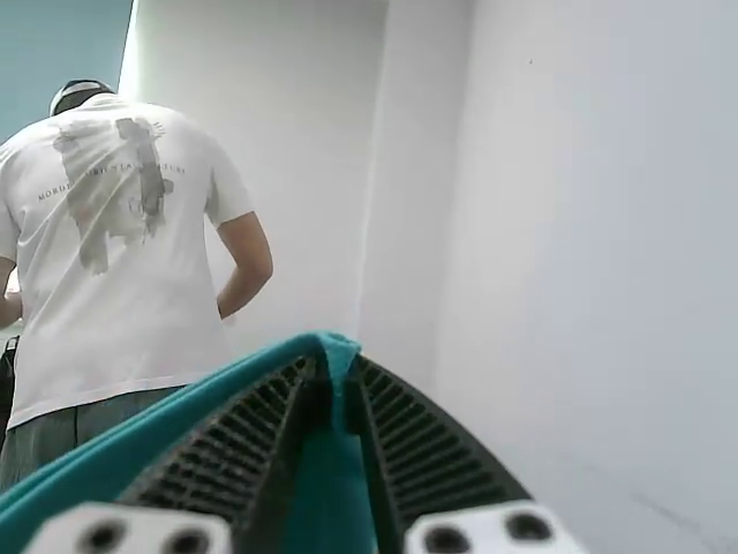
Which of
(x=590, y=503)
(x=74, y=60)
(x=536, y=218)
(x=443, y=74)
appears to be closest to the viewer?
(x=590, y=503)

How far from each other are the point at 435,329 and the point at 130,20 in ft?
5.79

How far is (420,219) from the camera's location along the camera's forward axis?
1.92 m

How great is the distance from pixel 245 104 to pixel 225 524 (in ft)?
7.57

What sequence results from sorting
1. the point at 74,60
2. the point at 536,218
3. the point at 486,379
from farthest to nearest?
1. the point at 74,60
2. the point at 486,379
3. the point at 536,218

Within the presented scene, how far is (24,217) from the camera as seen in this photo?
2.863ft

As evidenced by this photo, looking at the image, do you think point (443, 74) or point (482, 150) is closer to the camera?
point (482, 150)

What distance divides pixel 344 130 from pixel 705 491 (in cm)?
184.5

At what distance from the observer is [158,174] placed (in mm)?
942

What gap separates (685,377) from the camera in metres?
0.88

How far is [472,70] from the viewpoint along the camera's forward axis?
168.8 cm

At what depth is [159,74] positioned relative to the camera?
215.8cm

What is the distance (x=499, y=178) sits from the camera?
1499mm

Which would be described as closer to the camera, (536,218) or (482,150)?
(536,218)

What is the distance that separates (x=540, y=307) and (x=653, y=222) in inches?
14.91

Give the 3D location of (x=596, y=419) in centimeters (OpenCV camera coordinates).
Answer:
(48.0, 30.5, 107.8)

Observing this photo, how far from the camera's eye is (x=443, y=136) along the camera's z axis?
1828mm

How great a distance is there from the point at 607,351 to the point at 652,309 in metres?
0.14

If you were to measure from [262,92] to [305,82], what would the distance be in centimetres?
18.8

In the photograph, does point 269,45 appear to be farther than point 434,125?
Yes

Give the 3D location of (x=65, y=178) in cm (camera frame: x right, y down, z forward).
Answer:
(-50.3, -15.6, 88.8)

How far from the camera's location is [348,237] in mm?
2256

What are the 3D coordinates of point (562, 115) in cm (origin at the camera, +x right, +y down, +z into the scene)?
(47.7, -37.0, 125.7)
